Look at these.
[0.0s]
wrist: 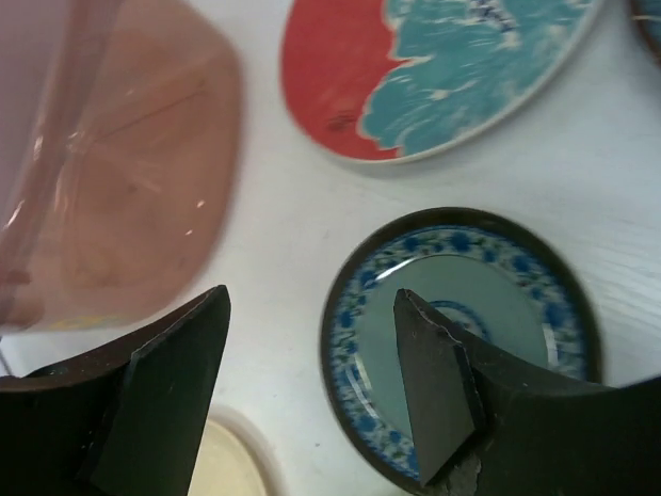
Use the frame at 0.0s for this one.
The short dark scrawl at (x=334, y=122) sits 29 centimetres from the camera.
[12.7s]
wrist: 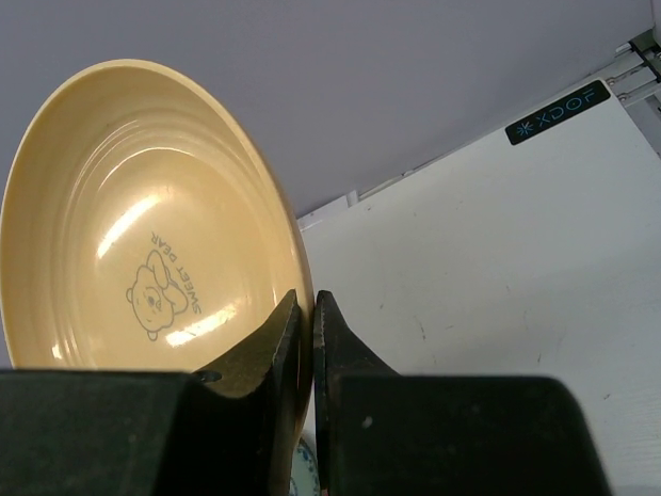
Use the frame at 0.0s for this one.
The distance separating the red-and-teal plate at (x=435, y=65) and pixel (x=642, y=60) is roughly 10 centimetres.
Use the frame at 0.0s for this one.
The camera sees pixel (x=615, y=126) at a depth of 20 centimetres.
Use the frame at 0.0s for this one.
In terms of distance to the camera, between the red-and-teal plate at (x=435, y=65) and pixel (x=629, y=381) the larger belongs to the red-and-teal plate at (x=435, y=65).
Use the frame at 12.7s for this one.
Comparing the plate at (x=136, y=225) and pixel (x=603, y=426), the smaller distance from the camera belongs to the plate at (x=136, y=225).
